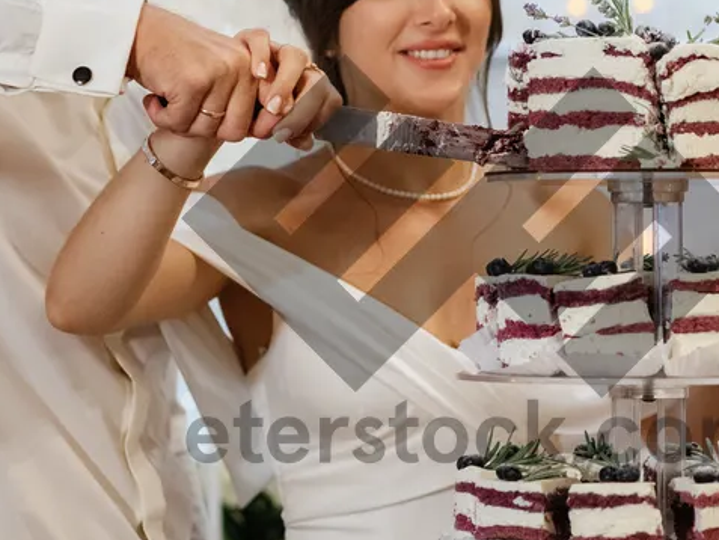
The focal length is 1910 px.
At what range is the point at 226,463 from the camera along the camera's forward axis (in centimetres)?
271

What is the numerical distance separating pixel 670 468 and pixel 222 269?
2.32 feet

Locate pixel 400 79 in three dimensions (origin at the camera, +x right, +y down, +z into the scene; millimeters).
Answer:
(50, -234, 2334)

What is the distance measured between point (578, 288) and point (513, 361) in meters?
0.10

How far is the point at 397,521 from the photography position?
2.25m

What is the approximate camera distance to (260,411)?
2.36 meters

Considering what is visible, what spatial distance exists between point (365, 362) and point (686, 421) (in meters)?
0.45

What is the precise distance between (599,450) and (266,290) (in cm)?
59

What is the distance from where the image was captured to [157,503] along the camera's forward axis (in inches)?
84.2

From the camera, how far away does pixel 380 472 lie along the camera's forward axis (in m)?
2.26

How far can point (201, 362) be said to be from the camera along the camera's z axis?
2.31 m

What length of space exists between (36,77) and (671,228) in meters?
0.65

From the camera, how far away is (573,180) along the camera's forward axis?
172 centimetres

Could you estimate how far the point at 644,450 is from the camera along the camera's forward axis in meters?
1.77

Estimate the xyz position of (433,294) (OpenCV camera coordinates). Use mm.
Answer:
(92, 31, 2365)

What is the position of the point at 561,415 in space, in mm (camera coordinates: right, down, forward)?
(238, 172, 2241)

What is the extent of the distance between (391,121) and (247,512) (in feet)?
3.96

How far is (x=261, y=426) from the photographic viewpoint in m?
2.38
